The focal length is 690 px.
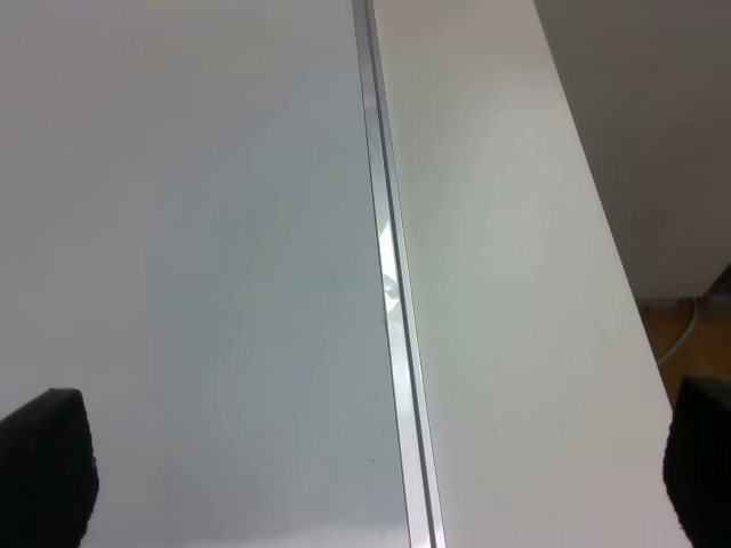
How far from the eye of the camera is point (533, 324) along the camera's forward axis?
0.43 meters

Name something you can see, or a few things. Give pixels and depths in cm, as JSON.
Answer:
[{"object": "floor", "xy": [711, 347], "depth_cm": 142.2}]

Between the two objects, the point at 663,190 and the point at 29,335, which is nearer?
the point at 29,335

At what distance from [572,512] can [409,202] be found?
0.22 m

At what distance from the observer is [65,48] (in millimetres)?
544

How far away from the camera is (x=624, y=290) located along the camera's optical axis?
45.3 centimetres

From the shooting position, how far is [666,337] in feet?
4.68

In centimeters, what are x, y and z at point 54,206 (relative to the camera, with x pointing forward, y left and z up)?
(44.4, 19.8, 4.4)

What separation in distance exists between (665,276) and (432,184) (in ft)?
3.22

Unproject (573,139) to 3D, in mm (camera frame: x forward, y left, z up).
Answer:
(542, -159, 105)

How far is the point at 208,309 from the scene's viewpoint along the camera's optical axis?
0.41 metres

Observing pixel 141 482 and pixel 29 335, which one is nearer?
pixel 141 482

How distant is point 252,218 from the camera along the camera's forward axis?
0.46 m

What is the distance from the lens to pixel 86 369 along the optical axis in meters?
0.38

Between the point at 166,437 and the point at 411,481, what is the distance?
0.418 feet

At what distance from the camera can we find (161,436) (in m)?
0.36

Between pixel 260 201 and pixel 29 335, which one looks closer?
pixel 29 335

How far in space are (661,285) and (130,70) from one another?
1119mm
